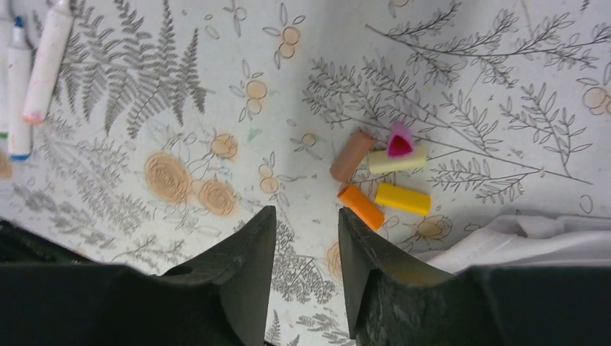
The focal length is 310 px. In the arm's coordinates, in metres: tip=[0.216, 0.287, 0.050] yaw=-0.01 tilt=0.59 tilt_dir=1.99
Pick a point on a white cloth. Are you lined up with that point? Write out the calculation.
White cloth: pixel (533, 241)
Spot straight below the gripper: (328, 178)
Gap right in the image ≈ 0.110 m
Gap up in the image ≈ -0.017 m
Image right, in the arm's axes = (cos(yaw), sin(yaw)) = (cos(-0.01), sin(-0.01)) = (1.000, -0.010)
Image up, in the arm's axes = (-sin(yaw), cos(yaw)) = (0.010, 1.000)
Move = gap right × image right + gap up × image up = 0.110 × (1.000, -0.010) + (-0.017) × (0.010, 1.000) = (0.110, -0.018) m
New position = tip + move = (0.216, 0.287) + (0.110, -0.018) = (0.326, 0.269) m
Distance to move = √(0.110² + (-0.018)²) = 0.111 m
Lined up (within 0.02 m)? 0.111 ≥ 0.02, so no
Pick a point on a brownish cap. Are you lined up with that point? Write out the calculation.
Brownish cap: pixel (362, 142)
Spot straight below the gripper: (328, 178)
Gap right in the image ≈ 0.020 m
Gap up in the image ≈ 0.026 m
Image right, in the arm's axes = (cos(yaw), sin(yaw)) = (cos(-0.01), sin(-0.01)) = (1.000, -0.010)
Image up, in the arm's axes = (-sin(yaw), cos(yaw)) = (0.010, 1.000)
Move = gap right × image right + gap up × image up = 0.020 × (1.000, -0.010) + 0.026 × (0.010, 1.000) = (0.020, 0.026) m
New position = tip + move = (0.216, 0.287) + (0.020, 0.026) = (0.236, 0.313) m
Distance to move = √(0.020² + 0.026²) = 0.033 m
Lined up (within 0.02 m)? 0.033 ≥ 0.02, so no
